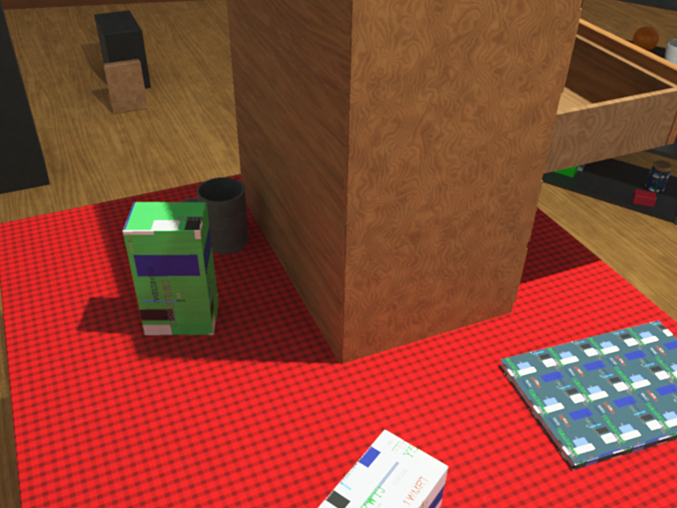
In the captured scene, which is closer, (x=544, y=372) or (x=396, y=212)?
(x=396, y=212)

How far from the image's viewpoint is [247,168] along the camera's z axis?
3.690 feet

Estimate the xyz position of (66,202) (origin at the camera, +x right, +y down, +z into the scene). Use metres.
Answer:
(-0.954, -0.181, 2.422)

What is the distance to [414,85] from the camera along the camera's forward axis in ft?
2.278

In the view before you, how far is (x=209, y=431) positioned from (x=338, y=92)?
1.361 ft

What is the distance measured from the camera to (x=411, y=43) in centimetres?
66.5

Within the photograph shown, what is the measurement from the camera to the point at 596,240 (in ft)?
7.515

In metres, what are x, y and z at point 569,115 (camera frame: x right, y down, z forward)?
(0.274, -0.163, 0.821)

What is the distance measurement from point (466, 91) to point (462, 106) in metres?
0.017

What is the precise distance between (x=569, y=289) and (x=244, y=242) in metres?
0.498

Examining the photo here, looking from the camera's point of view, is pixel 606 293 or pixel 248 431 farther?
pixel 606 293

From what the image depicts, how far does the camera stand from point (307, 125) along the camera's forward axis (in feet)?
2.619

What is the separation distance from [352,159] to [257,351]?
12.71 inches

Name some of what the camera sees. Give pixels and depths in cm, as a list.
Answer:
- mug (225, 213): 103.3 cm
- box (172, 267): 86.3 cm
- book (606, 392): 85.0 cm

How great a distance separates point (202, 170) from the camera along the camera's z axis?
260.9 centimetres

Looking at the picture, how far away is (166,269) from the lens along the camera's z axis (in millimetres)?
864

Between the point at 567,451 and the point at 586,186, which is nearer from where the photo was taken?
the point at 567,451

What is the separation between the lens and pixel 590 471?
772 mm
